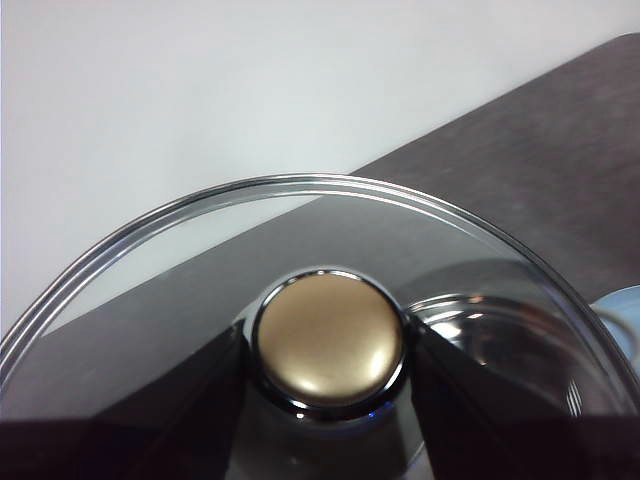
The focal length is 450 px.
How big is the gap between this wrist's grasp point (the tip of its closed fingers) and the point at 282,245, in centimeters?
49.5

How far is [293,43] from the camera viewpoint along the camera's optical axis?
2.164ft

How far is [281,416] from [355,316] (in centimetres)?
3.0

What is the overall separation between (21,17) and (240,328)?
54.8 cm

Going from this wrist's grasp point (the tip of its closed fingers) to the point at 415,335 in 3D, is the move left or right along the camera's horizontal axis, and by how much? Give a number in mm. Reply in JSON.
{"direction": "right", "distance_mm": 23}

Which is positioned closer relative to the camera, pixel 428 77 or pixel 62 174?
pixel 62 174

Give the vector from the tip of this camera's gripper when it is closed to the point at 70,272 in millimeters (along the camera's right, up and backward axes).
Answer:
(-99, 15, -43)

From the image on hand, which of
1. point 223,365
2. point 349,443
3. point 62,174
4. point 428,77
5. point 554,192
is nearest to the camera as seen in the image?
point 223,365

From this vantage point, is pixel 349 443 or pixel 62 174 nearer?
pixel 349 443

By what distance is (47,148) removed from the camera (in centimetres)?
58.7

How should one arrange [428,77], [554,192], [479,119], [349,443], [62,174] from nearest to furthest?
[349,443] < [62,174] < [554,192] < [428,77] < [479,119]

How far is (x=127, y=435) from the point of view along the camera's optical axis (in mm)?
67

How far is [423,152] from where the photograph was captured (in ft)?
2.806

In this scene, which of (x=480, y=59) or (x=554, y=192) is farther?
(x=480, y=59)

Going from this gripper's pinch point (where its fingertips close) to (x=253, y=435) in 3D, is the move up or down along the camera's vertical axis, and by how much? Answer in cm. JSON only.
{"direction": "down", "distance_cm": 2.5}

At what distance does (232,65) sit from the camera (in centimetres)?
63.4

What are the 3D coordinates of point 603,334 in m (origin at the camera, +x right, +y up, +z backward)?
(0.106, -0.036, -0.175)

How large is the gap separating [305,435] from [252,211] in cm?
55.4

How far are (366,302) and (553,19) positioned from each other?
0.941 metres

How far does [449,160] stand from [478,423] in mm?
773

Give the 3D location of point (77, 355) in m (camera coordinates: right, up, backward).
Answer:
(-0.280, -0.129, -0.512)

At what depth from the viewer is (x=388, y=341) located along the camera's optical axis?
0.367 ft

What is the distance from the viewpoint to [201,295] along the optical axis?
2.070 ft

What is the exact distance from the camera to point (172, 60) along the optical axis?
593 mm

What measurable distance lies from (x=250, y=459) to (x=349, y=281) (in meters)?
0.055

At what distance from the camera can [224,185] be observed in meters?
0.204

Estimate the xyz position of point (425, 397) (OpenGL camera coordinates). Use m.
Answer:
(0.024, -0.038, -0.110)
